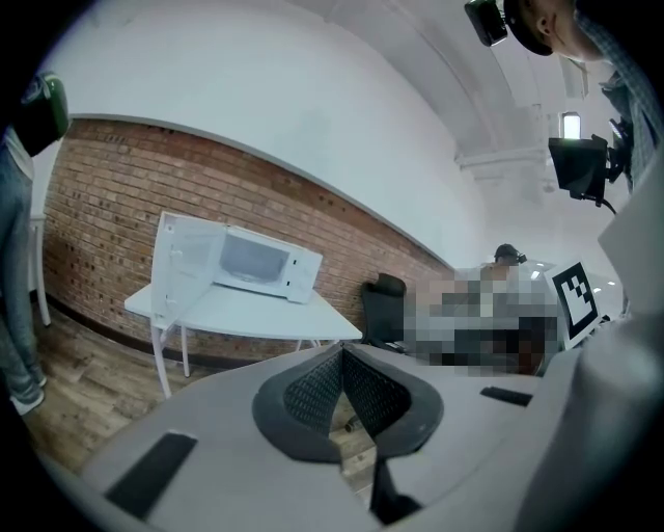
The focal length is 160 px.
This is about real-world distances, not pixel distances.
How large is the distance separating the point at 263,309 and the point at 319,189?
83.1 centimetres

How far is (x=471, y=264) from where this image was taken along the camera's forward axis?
2178 millimetres

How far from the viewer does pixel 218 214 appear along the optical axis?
0.763 metres

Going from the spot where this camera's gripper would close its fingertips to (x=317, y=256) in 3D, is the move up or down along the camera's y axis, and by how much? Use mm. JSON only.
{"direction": "up", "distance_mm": 90}

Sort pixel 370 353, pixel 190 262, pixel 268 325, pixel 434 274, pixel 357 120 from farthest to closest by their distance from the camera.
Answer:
pixel 434 274 → pixel 357 120 → pixel 268 325 → pixel 190 262 → pixel 370 353

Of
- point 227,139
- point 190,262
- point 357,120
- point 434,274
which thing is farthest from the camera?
point 434,274

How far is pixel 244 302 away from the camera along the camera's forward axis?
20.83 inches

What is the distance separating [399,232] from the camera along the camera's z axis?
1.297 meters

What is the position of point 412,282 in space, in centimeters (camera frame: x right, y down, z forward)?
(85.7, 19.9, 162.7)

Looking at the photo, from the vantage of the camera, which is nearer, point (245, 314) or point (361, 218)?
point (245, 314)

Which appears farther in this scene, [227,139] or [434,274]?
[434,274]

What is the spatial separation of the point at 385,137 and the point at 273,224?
3.524 feet

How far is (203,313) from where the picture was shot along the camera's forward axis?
36.0 cm

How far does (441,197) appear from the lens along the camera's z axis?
4.739 ft

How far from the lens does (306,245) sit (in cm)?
103.6

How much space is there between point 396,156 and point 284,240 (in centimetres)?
109.8

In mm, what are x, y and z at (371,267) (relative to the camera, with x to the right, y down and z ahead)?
(320, 29, 1331)

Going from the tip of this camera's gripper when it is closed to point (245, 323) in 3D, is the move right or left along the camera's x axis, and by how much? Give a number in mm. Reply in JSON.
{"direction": "left", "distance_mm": 273}

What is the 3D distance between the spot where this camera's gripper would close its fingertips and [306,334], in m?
0.430

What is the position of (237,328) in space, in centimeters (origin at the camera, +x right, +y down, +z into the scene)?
(-26.8, 17.7, 37.2)

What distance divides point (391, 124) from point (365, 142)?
0.403 metres

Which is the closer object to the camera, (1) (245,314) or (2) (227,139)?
(1) (245,314)

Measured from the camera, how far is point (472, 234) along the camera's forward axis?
201.5 cm

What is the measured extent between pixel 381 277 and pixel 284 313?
89.5 cm

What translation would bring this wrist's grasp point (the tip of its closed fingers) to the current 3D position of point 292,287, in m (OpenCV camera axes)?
(-0.200, 0.050, 0.575)

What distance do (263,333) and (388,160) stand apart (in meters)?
1.335

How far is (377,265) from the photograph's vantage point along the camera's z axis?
1.354 m
